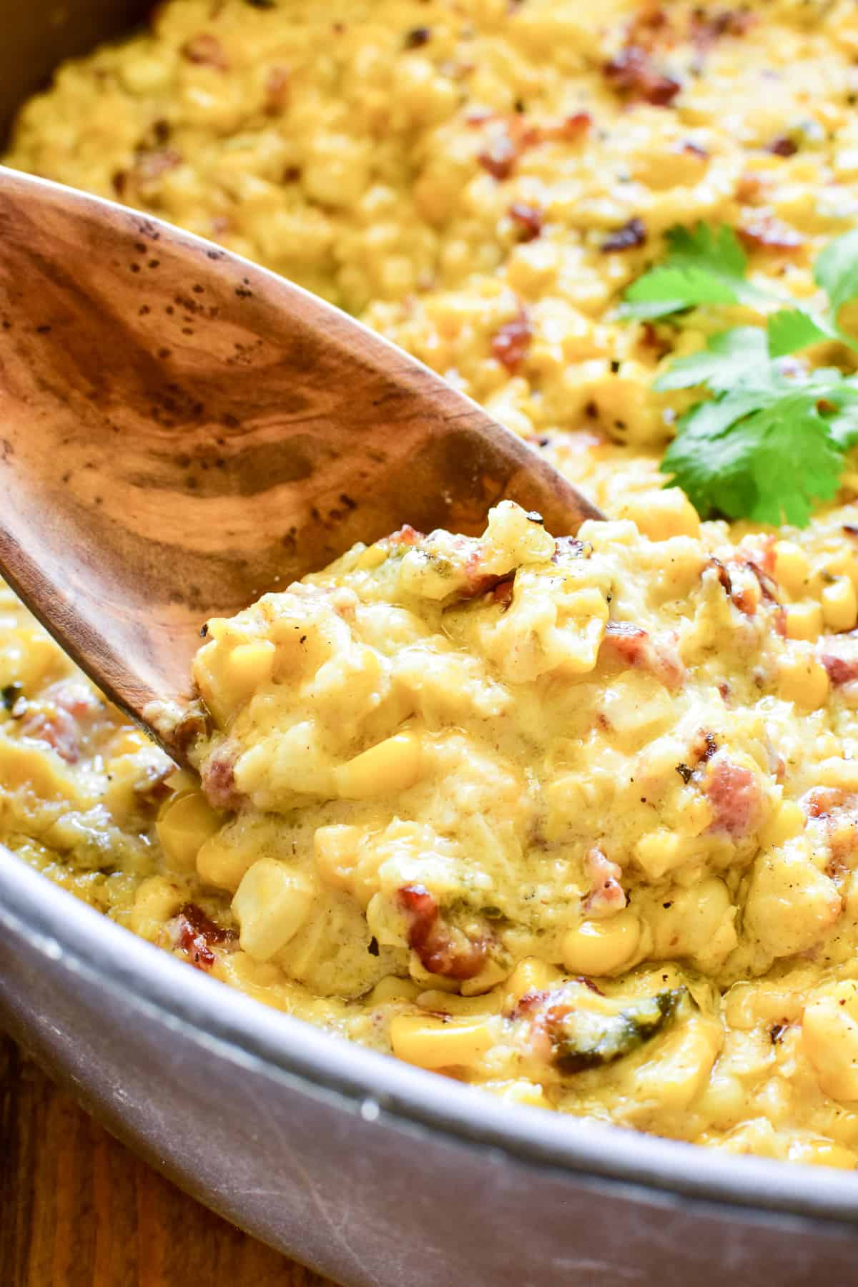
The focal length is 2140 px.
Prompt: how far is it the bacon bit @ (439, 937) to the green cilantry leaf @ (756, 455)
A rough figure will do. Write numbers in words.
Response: eight centimetres

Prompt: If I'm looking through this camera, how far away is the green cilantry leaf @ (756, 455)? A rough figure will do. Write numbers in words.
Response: twenty-six centimetres

